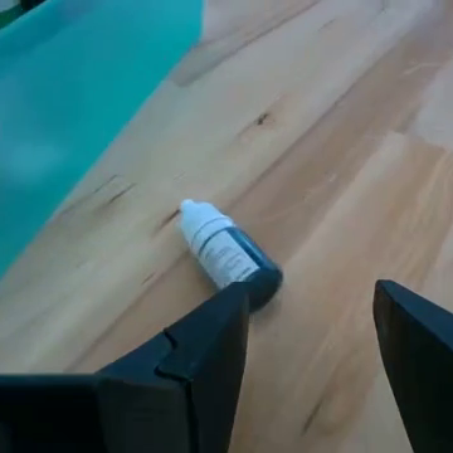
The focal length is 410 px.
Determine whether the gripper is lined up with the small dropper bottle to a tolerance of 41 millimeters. yep
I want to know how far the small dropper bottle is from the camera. 125 millimeters
